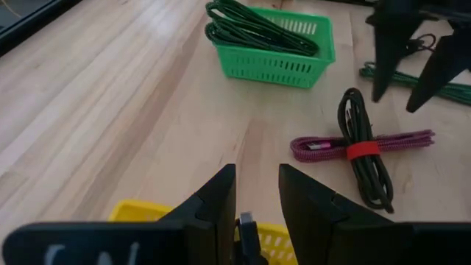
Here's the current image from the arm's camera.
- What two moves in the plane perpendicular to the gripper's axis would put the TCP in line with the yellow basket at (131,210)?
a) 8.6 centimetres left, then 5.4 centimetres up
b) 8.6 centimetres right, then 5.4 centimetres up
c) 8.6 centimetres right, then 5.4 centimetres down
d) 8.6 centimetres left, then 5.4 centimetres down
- d
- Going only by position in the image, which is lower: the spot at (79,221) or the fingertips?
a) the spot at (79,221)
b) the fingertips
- a
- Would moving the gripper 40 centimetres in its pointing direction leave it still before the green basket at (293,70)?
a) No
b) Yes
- a
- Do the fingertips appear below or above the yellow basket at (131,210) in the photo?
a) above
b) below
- a
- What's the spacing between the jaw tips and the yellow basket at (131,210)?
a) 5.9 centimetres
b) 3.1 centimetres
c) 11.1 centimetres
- c
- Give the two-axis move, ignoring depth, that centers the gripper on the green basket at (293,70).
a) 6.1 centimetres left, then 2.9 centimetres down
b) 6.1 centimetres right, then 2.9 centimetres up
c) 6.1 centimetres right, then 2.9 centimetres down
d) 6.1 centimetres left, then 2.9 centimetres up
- b
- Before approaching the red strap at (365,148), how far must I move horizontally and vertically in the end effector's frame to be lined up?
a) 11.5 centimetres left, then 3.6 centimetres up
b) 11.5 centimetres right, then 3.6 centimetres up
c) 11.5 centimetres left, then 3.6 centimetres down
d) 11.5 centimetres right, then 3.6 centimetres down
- d
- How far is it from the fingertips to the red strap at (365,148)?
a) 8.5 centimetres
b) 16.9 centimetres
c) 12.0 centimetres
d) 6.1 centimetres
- b
